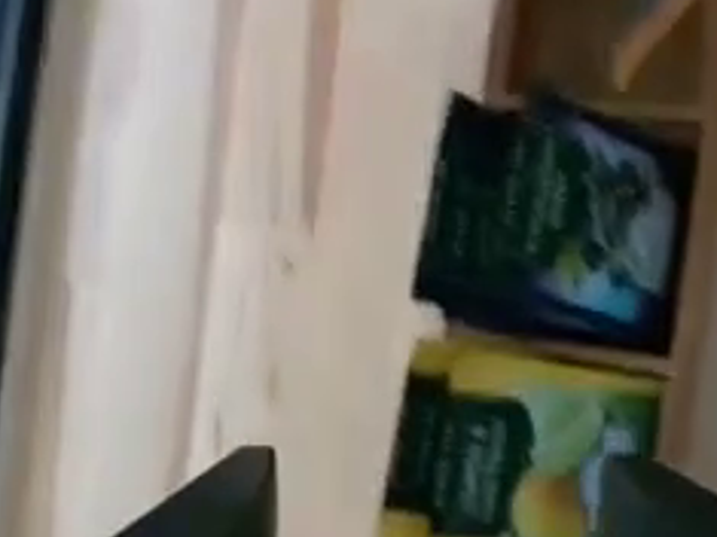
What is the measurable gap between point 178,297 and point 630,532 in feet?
1.074

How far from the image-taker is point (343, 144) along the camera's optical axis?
1.285 ft

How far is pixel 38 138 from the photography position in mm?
442

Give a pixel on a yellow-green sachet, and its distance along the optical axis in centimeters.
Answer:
(514, 453), 28.6 centimeters

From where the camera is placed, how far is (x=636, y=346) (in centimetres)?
30.5

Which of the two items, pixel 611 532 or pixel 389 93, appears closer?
pixel 611 532

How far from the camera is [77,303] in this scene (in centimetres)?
42.1

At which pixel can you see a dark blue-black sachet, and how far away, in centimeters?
[553,224], 29.6 centimeters

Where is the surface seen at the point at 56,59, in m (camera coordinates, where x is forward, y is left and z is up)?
(0.446, 0.134, 0.092)

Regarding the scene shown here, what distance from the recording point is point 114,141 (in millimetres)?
429

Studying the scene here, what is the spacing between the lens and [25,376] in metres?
0.424

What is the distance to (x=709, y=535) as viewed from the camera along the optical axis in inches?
3.26

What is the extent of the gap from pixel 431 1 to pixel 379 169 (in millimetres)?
68

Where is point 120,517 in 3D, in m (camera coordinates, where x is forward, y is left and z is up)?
(0.398, 0.097, -0.102)

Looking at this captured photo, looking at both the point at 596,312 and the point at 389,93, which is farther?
the point at 389,93

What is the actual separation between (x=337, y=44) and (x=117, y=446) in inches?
7.32

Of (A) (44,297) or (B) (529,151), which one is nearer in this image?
(B) (529,151)

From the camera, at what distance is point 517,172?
0.295m

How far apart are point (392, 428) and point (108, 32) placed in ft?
0.708
